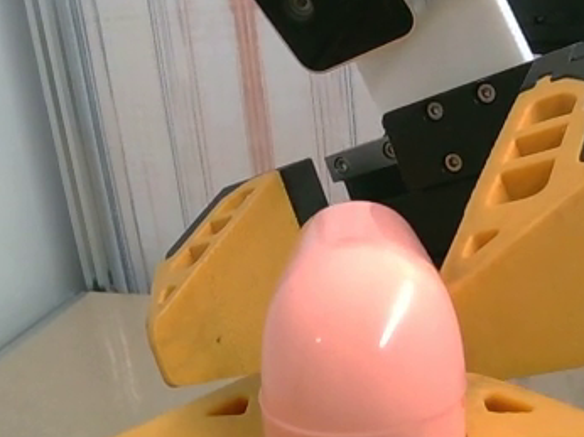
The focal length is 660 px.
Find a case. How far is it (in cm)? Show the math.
Position in the image: (362, 372)
Edges: (260, 389), (464, 386)
Apparent span = sqrt((464 - 260)**2 + (389 - 386)**2) = 204 px
Real span ~ 2.0 cm
Depth = focal length * real span / apparent span = 660 * 2.0 / 204 = 6.5 cm
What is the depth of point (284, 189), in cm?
18.7
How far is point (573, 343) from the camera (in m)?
0.10
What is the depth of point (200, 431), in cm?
7.2
